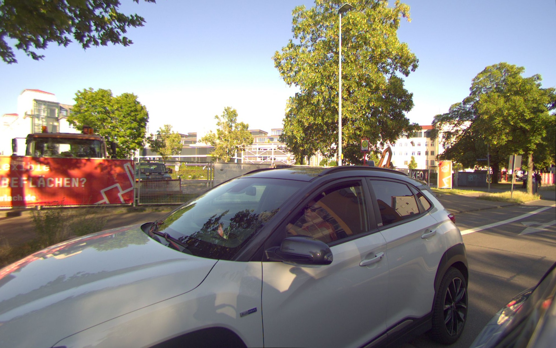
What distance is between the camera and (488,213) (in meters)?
12.1

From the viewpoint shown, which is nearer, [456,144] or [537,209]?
[537,209]

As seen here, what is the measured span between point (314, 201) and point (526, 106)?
916 inches

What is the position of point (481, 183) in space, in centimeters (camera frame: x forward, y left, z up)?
(3358, -2419, -139)

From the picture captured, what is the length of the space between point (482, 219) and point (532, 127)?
17.1 metres

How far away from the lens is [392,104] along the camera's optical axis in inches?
665

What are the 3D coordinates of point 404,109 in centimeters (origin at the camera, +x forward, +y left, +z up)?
(1685, -765, 344)

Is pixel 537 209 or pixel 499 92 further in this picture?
pixel 499 92

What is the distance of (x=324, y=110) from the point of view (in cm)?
1695

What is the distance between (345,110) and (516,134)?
1582 cm

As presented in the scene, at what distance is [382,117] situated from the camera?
585 inches

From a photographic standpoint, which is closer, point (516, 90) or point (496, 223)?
point (496, 223)

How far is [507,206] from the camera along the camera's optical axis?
14994mm

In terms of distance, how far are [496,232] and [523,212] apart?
659 centimetres

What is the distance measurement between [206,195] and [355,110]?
48.2 ft

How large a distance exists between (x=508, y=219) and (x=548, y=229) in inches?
81.7

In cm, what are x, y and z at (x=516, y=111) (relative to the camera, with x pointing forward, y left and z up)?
(2085, -1757, 412)

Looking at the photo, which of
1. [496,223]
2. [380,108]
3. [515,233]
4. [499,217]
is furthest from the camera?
[380,108]

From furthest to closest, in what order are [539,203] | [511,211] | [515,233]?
[539,203] → [511,211] → [515,233]

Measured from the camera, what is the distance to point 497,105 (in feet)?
66.1

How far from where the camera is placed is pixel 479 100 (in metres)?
23.1

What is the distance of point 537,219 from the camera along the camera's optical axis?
10.2 meters

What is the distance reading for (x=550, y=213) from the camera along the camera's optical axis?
12.1 metres
